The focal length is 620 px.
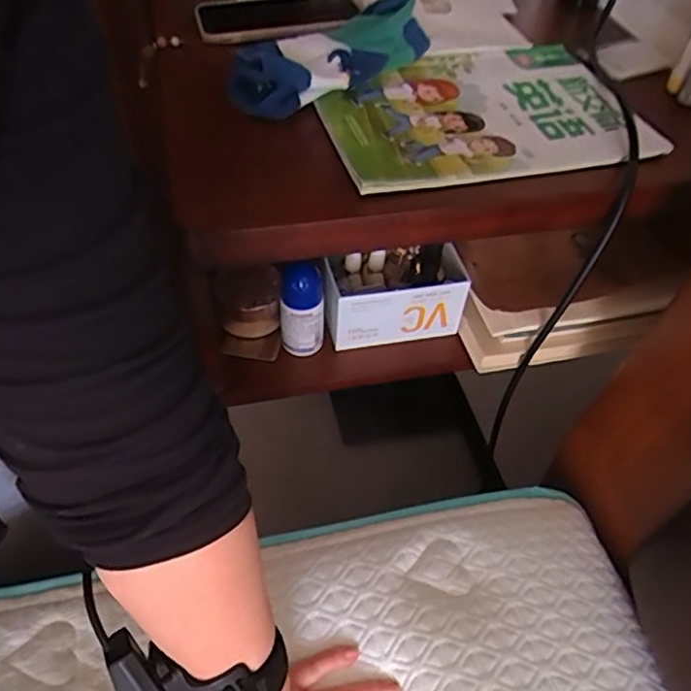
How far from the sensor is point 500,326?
0.562m

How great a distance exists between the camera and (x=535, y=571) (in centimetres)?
48.8

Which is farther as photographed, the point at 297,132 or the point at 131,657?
the point at 297,132

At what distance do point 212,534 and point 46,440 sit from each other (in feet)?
0.297

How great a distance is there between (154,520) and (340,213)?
26.5 cm

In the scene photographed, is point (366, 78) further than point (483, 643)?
Yes

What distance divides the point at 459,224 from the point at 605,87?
0.735 ft

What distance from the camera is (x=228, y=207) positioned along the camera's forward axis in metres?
0.440

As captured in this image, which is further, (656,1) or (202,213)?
(656,1)

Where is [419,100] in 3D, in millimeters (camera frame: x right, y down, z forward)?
(64, -211, 553)

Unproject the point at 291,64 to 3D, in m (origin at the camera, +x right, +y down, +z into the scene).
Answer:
(-0.046, -0.235, 0.537)

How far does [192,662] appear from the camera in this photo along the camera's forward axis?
1.058ft

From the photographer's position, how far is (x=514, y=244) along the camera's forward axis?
64.1 cm

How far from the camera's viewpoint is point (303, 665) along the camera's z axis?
0.448 meters

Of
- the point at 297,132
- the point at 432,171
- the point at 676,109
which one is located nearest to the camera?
the point at 432,171

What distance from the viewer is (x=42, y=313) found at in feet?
0.691

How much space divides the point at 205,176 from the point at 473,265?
285 mm

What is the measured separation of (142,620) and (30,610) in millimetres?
216

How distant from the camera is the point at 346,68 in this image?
53.0 cm

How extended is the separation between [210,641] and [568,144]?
1.456 feet

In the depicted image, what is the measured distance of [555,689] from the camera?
428 millimetres

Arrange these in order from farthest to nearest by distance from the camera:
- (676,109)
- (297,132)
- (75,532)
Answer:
(676,109), (297,132), (75,532)

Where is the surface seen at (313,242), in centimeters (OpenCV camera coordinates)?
(-2.4, -7.7, 47.2)
